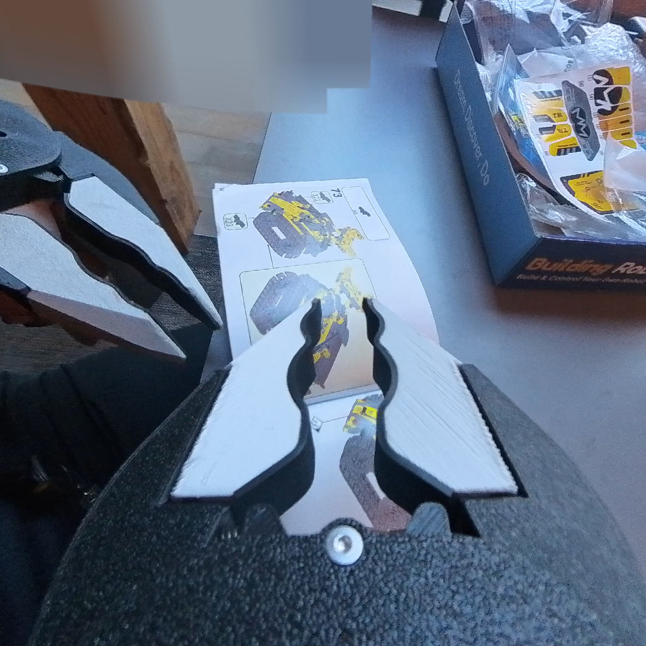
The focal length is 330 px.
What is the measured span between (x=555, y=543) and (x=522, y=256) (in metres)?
0.208

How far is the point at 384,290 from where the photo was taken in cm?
21.8

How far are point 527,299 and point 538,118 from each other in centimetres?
17.8

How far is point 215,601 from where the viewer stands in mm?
45

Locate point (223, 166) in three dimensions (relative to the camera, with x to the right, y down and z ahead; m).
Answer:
(-0.359, -0.576, 1.268)

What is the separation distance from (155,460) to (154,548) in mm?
19

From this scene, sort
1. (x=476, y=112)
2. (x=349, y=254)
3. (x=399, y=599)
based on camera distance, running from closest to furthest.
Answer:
1. (x=399, y=599)
2. (x=349, y=254)
3. (x=476, y=112)

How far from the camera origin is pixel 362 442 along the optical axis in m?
0.171

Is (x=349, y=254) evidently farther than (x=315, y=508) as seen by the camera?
Yes

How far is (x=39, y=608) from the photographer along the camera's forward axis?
0.181 m

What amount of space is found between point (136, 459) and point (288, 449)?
1.25 inches

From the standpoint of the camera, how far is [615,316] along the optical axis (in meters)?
0.245

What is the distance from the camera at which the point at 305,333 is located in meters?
0.115

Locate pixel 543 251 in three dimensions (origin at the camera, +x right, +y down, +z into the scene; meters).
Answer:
(0.146, -0.046, 0.206)

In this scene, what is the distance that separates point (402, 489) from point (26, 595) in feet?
0.712

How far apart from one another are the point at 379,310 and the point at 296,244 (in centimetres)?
12.8

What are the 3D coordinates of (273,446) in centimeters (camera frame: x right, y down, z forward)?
(-1.1, 2.7, 7.2)

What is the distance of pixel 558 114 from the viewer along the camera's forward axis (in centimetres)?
29.7

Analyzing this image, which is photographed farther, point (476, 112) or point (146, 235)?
point (476, 112)

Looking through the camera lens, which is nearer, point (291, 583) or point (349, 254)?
point (291, 583)

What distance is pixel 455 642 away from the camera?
0.039 m

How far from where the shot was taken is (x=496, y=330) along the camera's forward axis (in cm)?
23.0

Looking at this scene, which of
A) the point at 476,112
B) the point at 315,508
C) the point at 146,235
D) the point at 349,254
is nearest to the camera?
the point at 315,508
